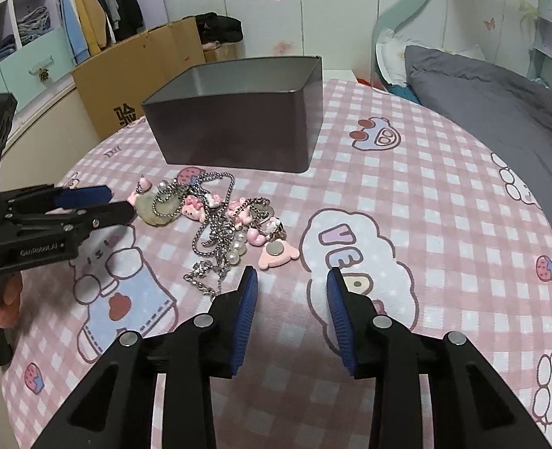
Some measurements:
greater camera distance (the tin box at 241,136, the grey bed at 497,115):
the grey bed
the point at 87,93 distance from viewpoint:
68 centimetres
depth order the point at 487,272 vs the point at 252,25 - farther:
the point at 252,25
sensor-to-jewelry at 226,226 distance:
17 centimetres
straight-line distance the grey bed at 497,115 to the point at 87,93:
151 centimetres
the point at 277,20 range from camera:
100 centimetres
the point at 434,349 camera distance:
6 centimetres
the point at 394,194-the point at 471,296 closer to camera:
the point at 471,296
